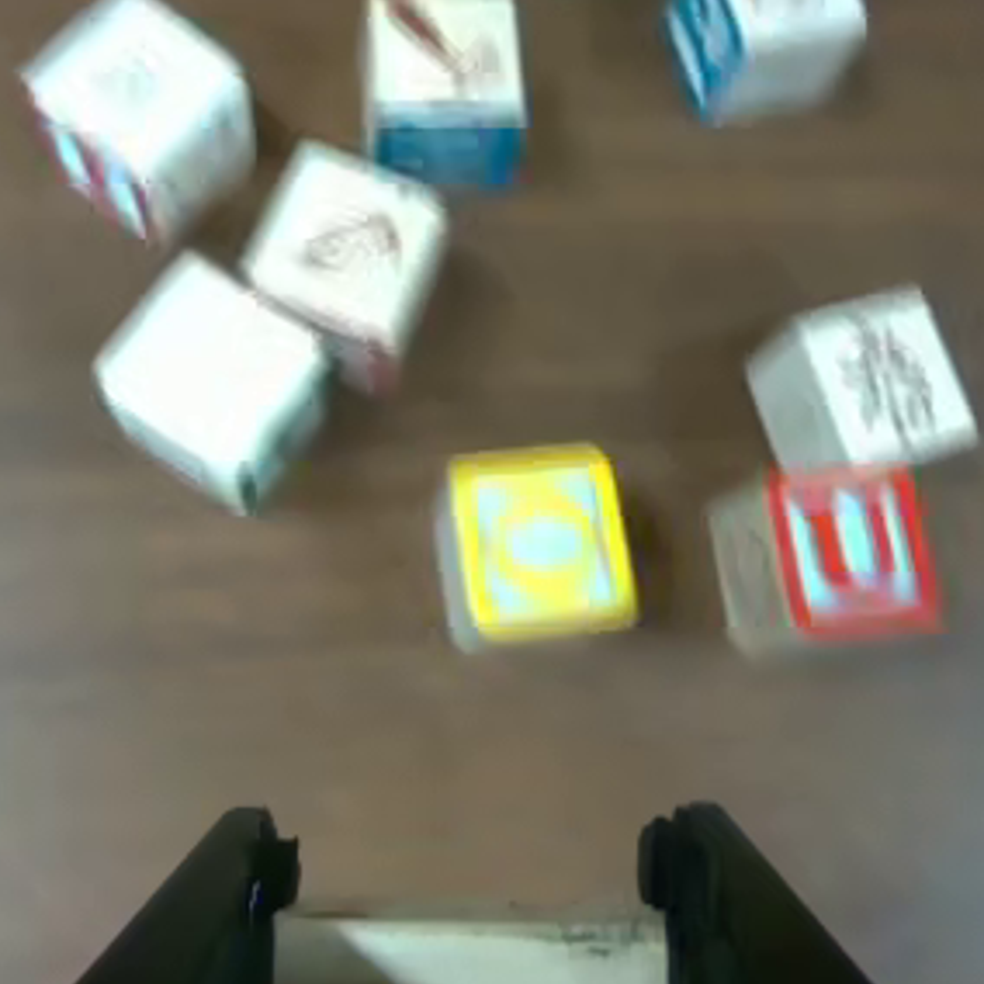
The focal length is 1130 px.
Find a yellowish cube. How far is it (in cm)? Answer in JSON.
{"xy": [535, 559], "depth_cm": 19.9}
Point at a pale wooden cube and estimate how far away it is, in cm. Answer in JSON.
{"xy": [143, 98], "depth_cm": 21.3}
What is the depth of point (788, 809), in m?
0.224
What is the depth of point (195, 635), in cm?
21.7
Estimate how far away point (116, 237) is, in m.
0.236
